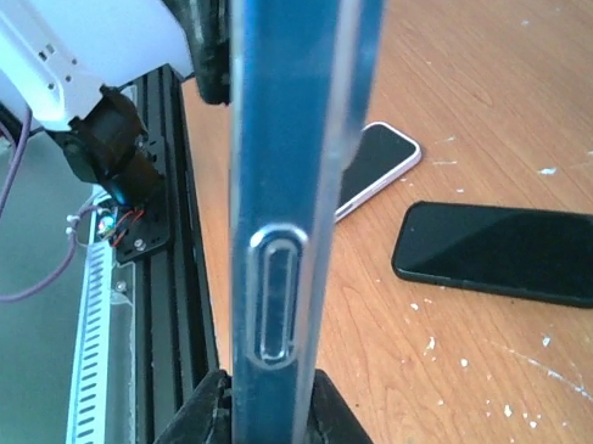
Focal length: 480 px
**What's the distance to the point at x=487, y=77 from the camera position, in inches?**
20.2 in.

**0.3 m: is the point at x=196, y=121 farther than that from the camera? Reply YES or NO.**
YES.

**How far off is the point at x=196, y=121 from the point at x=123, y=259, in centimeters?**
23.3 cm.

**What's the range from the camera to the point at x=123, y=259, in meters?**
0.519 m.

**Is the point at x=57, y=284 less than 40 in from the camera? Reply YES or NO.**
YES.

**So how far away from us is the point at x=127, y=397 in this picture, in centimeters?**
42.0 cm.

